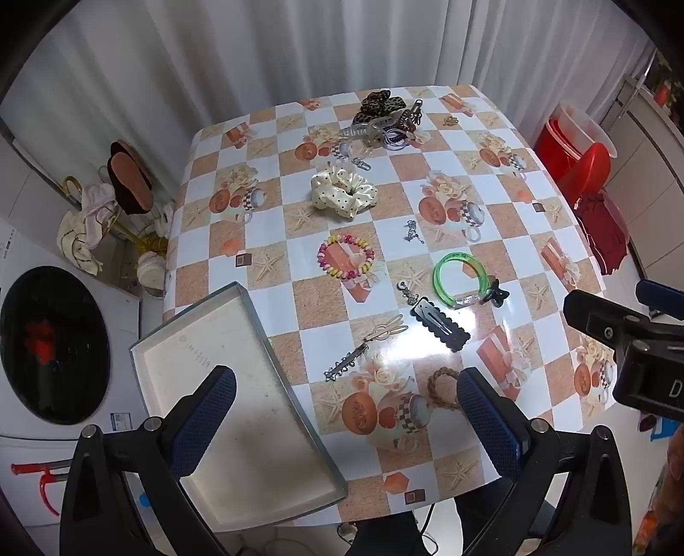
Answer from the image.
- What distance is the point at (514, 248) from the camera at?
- It's roughly 34.8 centimetres from the lens.
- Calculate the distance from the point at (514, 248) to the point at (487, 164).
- Roughly 18.3 centimetres in a straight line.
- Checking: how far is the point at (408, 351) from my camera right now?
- I'd say 31.2 centimetres.
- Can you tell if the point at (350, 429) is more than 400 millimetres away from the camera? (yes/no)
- no
